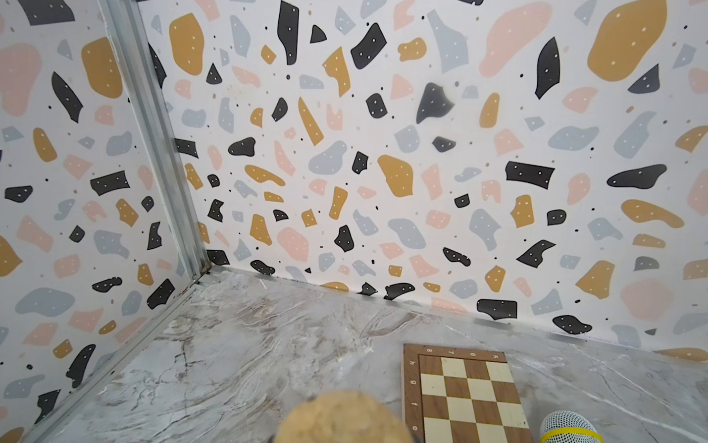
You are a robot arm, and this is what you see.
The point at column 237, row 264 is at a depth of 60.6 cm.
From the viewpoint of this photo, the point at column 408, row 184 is 46.0 cm away.
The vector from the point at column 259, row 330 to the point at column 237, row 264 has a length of 18.4 cm.
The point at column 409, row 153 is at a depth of 44.4 cm.
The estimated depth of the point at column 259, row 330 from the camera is 45.6 cm.
